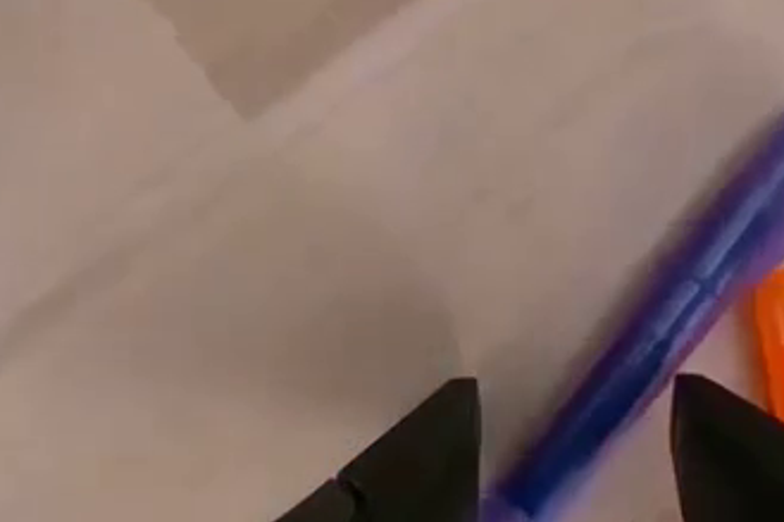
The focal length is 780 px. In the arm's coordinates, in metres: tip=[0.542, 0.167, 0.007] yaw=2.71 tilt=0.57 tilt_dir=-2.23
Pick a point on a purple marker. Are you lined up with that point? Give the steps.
Purple marker: at (689, 311)
Where the gripper would land: (566, 409)
Offset right in the image ~ 0.017 m
Offset up in the image ~ 0.014 m
Image right, in the arm's axes = (cos(yaw), sin(yaw)) = (cos(2.71), sin(2.71)) = (-0.908, 0.418)
Image up, in the arm's axes = (-sin(yaw), cos(yaw)) = (-0.418, -0.908)
Move = offset right * image right + offset up * image up = 0.017 * (-0.908, 0.418) + 0.014 * (-0.418, -0.908) = (-0.021, -0.006) m
Goal = tip + move = (0.542, 0.167) + (-0.021, -0.006) = (0.521, 0.161) m
Distance to move = sqrt((-0.021)**2 + (-0.006)**2) = 0.022 m
Lined up (within 0.02 m)? 0.022 >= 0.02, so no
